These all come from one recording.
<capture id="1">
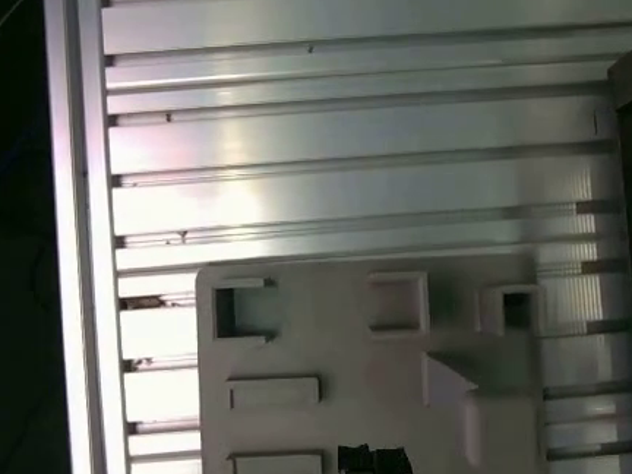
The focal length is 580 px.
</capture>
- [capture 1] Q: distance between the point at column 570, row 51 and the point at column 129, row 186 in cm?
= 30.5
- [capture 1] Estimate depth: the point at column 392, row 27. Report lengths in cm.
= 38.4
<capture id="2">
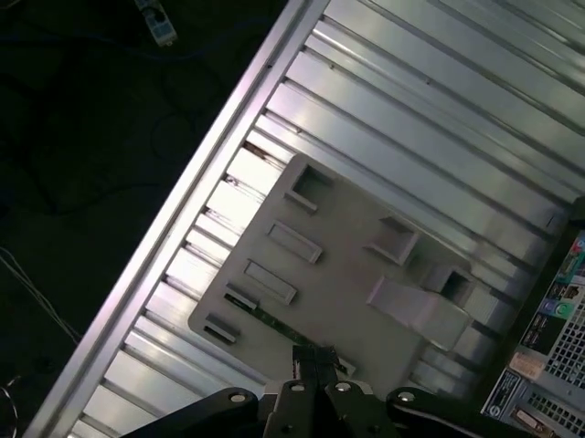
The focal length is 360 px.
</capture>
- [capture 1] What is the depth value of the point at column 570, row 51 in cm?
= 38.1
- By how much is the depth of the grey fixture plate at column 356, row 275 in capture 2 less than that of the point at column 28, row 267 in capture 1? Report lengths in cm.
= 84.8
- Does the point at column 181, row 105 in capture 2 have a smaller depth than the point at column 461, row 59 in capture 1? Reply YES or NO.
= NO
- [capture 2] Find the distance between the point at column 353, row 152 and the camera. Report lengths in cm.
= 37.6
